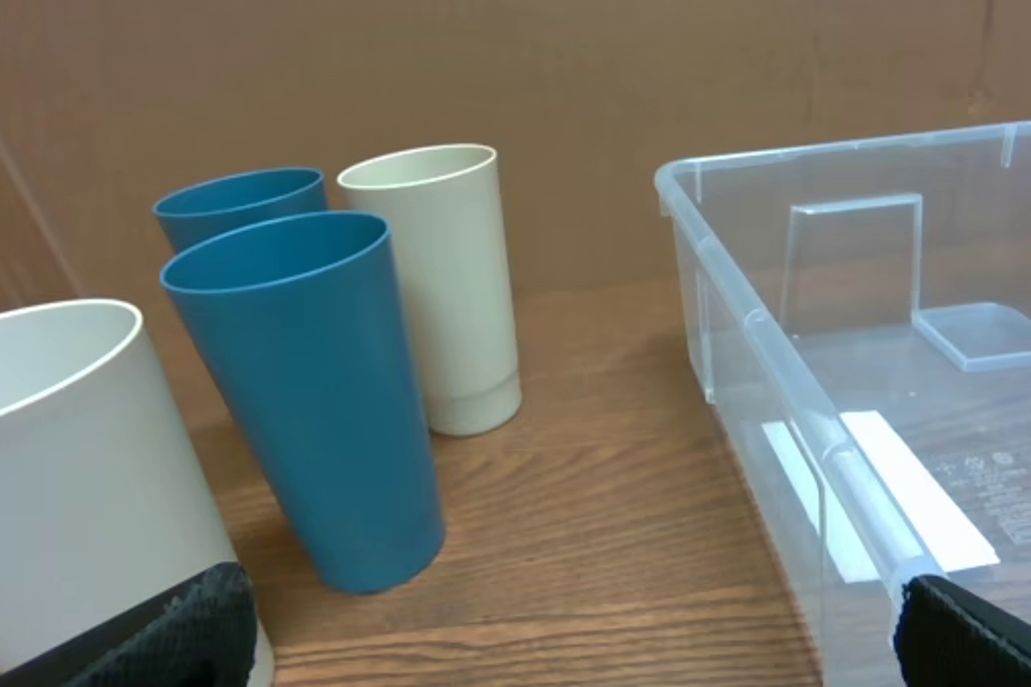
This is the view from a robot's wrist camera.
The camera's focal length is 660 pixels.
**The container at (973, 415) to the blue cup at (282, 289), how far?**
Approximately 37.1 cm.

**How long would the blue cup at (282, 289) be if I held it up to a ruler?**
I'd say 17.9 cm.

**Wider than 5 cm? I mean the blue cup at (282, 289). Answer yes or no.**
yes

